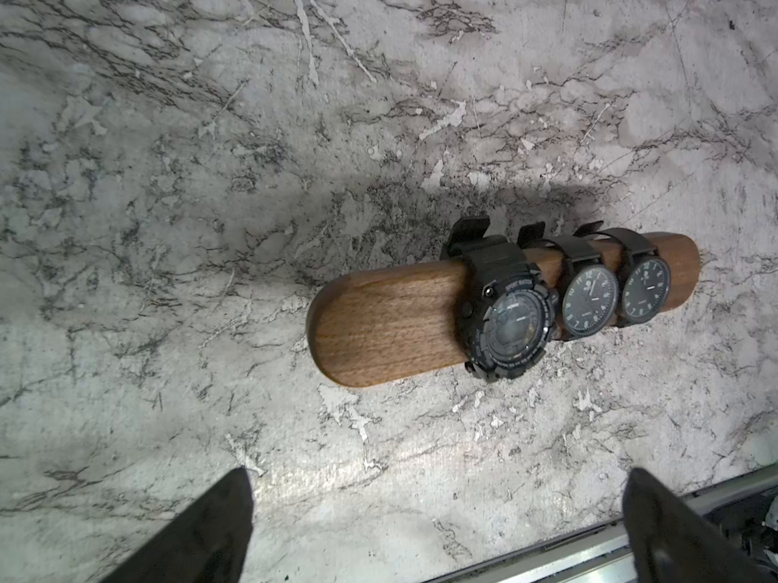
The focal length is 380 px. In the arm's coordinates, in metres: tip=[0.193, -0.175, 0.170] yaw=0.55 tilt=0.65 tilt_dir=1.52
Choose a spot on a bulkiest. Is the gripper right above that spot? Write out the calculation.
Bulkiest: at (507, 325)
Going straight down, the gripper lands at: (332, 370)
Error right in the image ≈ 0.066 m
Error up in the image ≈ 0.031 m
Image right, in the arm's axes = (cos(yaw), sin(yaw)) = (cos(0.55), sin(0.55)) = (0.853, 0.523)
Image up, in the arm's axes = (-sin(yaw), cos(yaw)) = (-0.523, 0.853)
Move = error right × image right + error up × image up = 0.066 × (0.853, 0.523) + 0.031 × (-0.523, 0.853) = (0.040, 0.061) m
Goal = tip + move = (0.193, -0.175) + (0.040, 0.061) = (0.233, -0.114) m
Distance to move = √(0.040² + 0.061²) = 0.073 m
Lined up (within 0.02 m)? 0.073 ≥ 0.02, so no
